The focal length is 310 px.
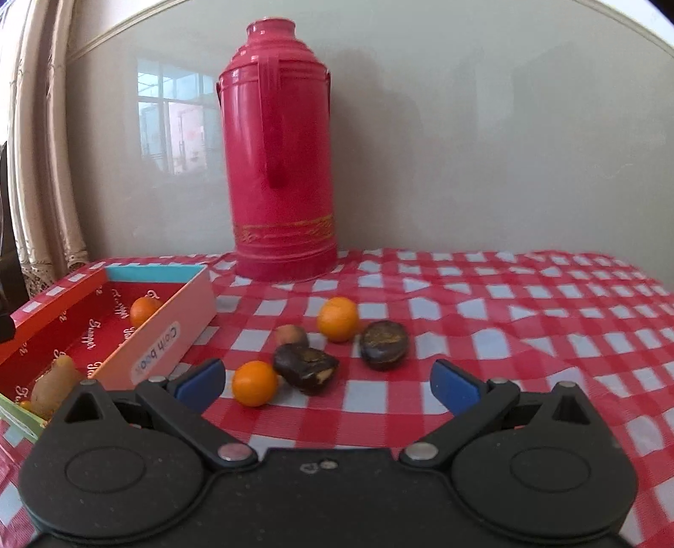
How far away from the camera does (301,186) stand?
37.4 centimetres

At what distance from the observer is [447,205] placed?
1.619 ft

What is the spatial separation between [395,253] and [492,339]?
0.248 meters

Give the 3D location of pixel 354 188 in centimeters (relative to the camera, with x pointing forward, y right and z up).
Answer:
(50.4, 2.8, 14.0)

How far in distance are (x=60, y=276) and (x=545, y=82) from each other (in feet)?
3.523

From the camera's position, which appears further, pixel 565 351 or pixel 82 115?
pixel 82 115

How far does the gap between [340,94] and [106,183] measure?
1.766 feet

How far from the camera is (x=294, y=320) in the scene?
32.0cm

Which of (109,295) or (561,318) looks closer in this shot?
(561,318)

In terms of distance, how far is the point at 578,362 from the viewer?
21.6 centimetres

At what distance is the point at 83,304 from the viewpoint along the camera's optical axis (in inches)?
11.41

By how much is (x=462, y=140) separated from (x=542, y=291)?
0.874 ft

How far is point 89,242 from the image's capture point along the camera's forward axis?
60.9cm

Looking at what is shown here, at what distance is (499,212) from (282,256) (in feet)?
1.200

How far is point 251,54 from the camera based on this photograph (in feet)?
1.021

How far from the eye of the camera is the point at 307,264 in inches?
16.11

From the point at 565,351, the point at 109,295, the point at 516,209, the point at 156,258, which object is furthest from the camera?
the point at 156,258

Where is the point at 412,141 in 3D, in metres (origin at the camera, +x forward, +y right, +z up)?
(0.465, 0.120, 0.211)

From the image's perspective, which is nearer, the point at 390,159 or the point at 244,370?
the point at 244,370

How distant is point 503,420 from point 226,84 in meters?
0.427

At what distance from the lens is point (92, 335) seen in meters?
0.283

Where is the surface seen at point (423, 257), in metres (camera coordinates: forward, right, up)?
(0.470, 0.131, 0.025)

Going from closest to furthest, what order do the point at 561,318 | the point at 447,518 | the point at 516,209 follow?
the point at 447,518
the point at 561,318
the point at 516,209
